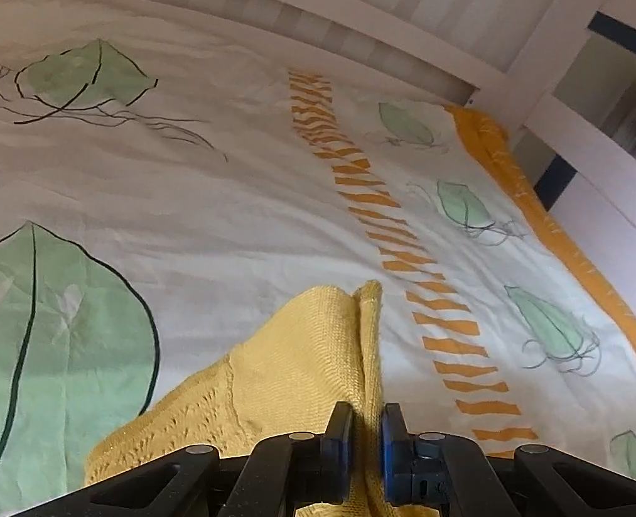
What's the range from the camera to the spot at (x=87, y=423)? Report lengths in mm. 251 mm, roughly.
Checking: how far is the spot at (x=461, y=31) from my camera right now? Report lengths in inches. 39.0 in, roughly.
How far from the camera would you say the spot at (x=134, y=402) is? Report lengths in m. Looks like 0.274 m.
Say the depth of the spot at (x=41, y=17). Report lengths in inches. It's roughly 24.4 in from the lens.
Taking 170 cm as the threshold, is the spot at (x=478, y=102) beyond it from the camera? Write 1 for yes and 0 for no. 0
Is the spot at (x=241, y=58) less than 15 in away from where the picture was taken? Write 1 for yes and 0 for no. 0
